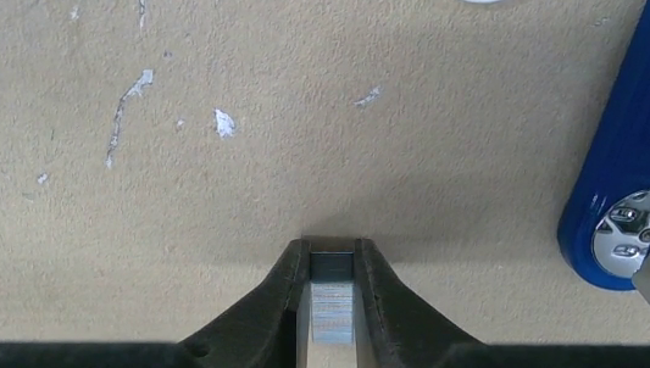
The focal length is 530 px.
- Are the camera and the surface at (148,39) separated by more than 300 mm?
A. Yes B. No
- B.
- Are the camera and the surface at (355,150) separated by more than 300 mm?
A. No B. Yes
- A.
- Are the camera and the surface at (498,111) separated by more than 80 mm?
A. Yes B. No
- A.
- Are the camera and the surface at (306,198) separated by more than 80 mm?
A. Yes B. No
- A.
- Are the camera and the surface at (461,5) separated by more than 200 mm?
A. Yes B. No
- B.
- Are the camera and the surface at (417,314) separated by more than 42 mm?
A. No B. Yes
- B.
